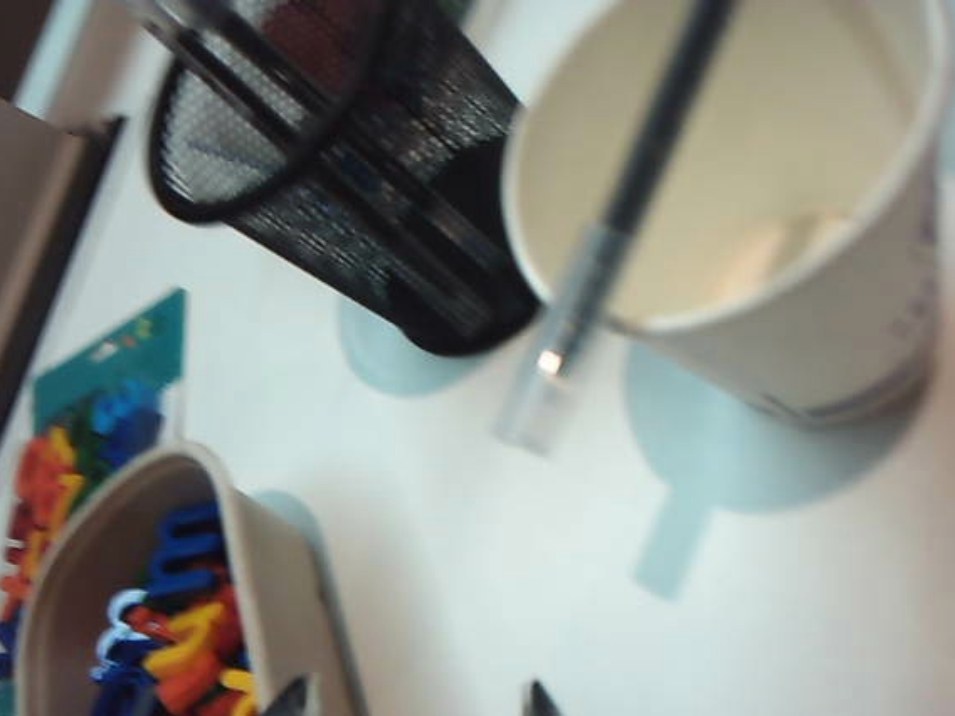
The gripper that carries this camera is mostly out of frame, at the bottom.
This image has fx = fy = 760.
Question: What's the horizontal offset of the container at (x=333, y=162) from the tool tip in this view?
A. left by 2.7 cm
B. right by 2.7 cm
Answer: A. left by 2.7 cm

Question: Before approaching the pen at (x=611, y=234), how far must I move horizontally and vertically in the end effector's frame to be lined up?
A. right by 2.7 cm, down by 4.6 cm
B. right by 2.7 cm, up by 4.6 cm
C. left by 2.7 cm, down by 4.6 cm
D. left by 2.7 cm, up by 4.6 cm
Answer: B. right by 2.7 cm, up by 4.6 cm

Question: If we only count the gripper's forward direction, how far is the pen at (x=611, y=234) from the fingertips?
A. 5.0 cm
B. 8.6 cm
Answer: A. 5.0 cm

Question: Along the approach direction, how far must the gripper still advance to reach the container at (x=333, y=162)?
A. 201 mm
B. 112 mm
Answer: B. 112 mm

